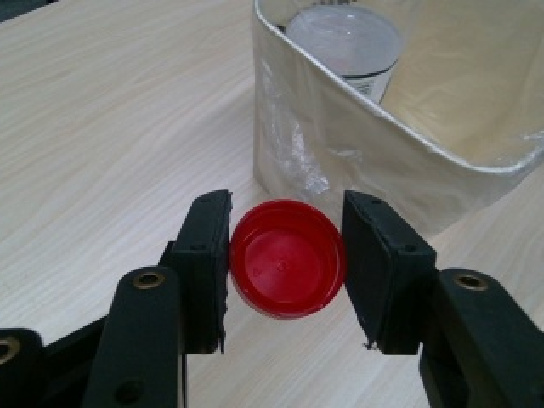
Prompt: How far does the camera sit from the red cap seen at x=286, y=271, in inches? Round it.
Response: 4 inches

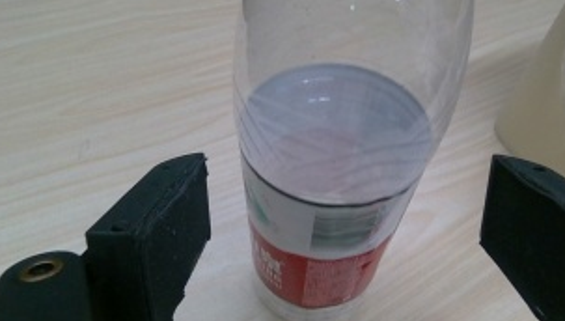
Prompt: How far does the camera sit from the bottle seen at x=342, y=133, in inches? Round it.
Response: 4 inches

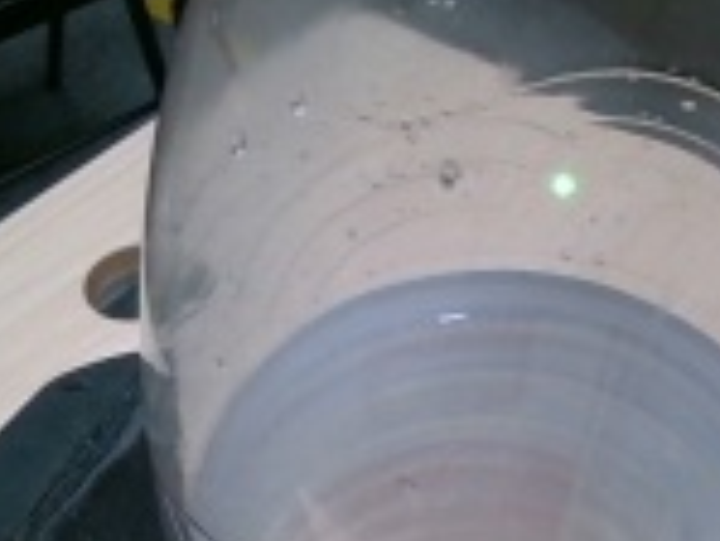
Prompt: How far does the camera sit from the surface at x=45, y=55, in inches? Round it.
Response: 64 inches

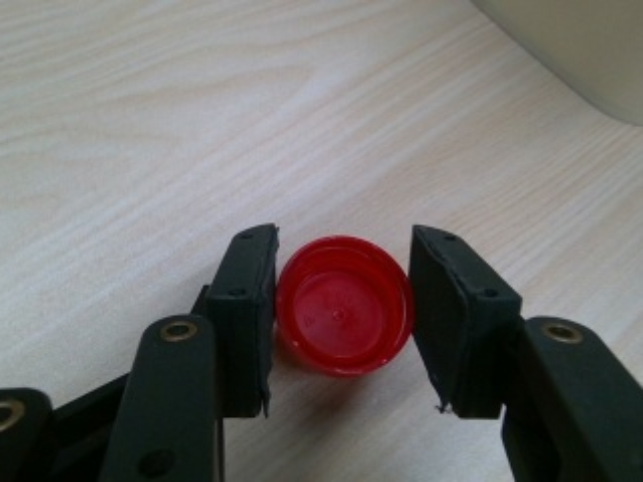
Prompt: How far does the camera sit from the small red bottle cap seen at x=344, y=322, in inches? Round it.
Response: 4 inches

